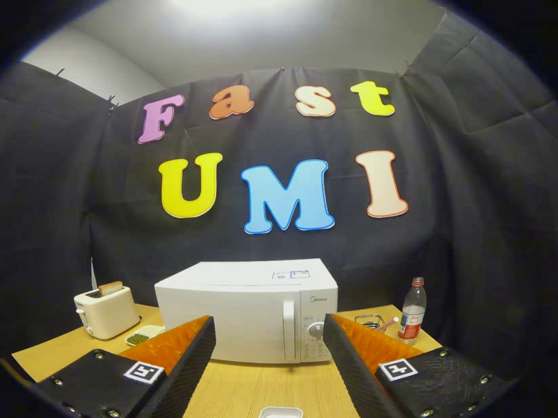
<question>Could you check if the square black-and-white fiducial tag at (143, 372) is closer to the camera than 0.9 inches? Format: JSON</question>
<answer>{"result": false}</answer>
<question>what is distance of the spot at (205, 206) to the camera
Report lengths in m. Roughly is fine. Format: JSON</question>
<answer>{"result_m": 0.88}</answer>
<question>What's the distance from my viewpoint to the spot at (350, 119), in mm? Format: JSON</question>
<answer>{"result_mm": 877}</answer>
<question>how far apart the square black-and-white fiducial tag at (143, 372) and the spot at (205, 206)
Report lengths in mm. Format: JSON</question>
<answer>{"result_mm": 872}</answer>
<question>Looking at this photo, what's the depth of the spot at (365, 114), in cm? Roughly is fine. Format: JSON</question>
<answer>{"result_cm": 88}</answer>
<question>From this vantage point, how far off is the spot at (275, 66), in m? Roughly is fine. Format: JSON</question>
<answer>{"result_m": 1.96}</answer>
